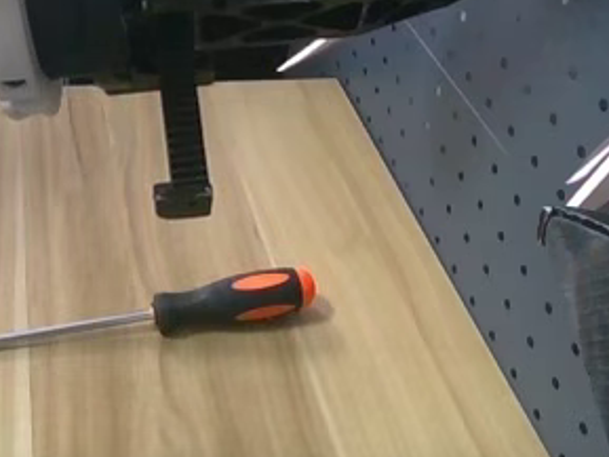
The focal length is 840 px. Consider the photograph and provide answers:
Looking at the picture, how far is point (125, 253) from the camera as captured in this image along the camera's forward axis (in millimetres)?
452

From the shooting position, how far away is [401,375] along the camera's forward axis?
42.5cm

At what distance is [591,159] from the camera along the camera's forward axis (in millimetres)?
342

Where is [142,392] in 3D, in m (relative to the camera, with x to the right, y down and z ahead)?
(-0.077, 0.077, 0.389)

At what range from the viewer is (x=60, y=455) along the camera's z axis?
357 millimetres

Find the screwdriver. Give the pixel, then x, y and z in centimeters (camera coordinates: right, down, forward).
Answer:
(175,306), at (-6.4, 3.9, 41.0)

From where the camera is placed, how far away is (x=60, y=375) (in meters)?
0.387

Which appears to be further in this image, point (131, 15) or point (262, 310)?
point (262, 310)

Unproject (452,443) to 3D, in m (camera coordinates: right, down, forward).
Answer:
(0.066, 0.098, 0.401)

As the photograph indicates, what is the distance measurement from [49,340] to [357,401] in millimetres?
152

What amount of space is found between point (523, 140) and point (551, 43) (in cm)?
4.9

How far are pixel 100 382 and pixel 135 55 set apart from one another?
250 millimetres

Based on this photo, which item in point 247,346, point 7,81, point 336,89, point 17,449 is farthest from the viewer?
point 336,89

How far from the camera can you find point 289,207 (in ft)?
1.660

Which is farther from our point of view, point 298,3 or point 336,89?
point 336,89

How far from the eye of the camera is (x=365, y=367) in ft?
1.393

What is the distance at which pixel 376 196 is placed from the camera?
52.6 cm

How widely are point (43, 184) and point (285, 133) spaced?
16.8cm
